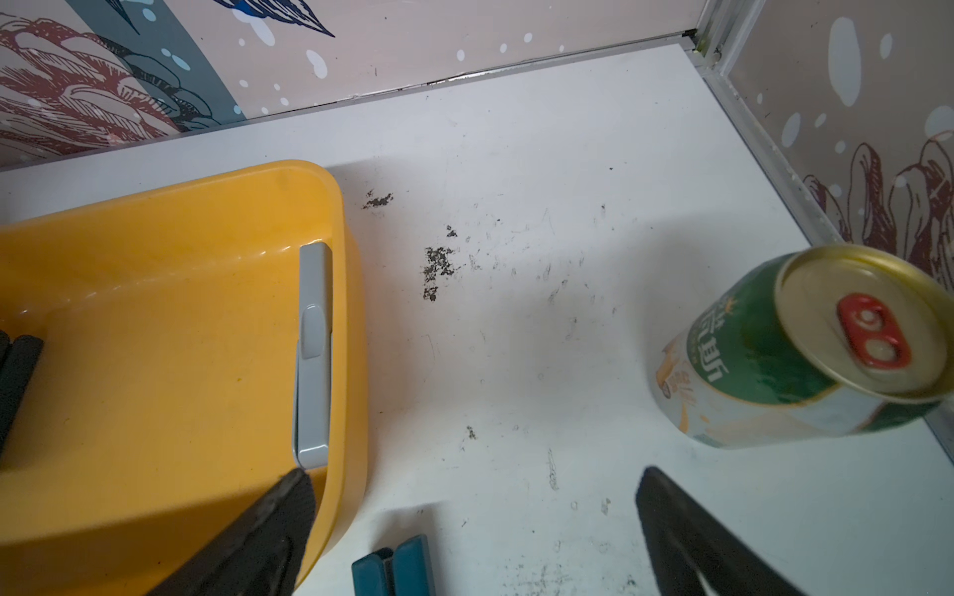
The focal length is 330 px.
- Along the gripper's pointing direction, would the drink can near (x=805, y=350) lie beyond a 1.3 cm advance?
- yes
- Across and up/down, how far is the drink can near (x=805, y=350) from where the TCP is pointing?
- right: 10.8 cm, up: 2.3 cm
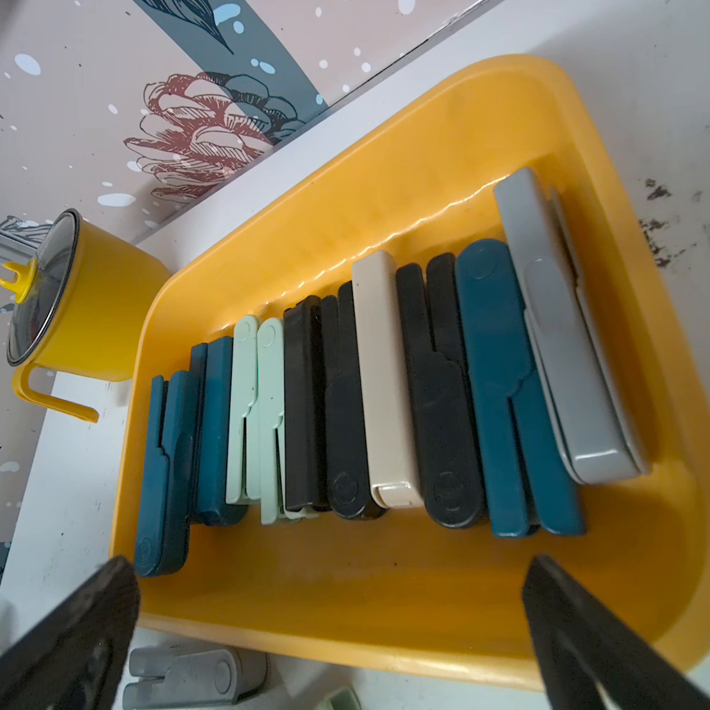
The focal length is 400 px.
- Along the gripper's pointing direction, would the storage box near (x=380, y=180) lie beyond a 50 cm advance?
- no
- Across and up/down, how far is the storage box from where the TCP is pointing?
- right: 3.0 cm, up: 6.3 cm
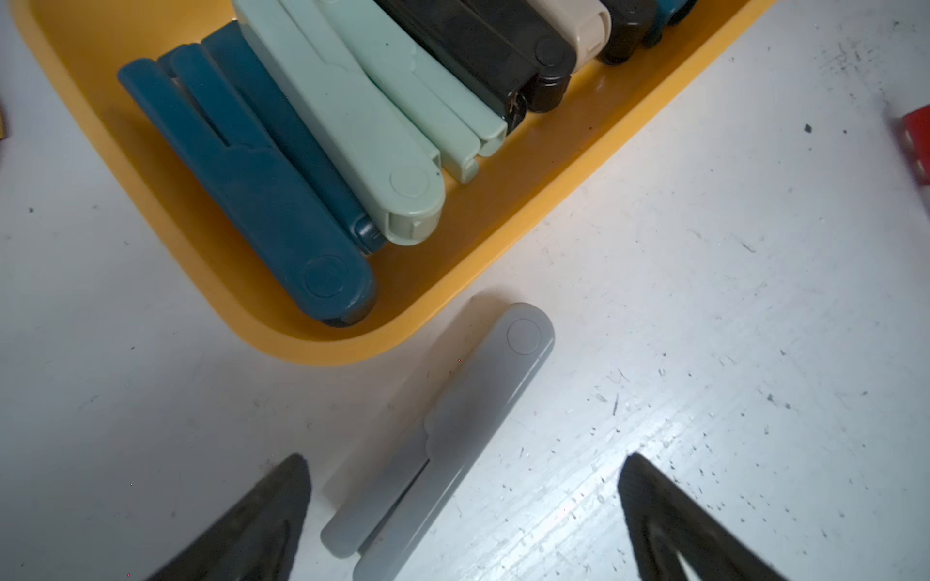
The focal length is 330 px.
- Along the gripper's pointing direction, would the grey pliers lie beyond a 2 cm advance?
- yes
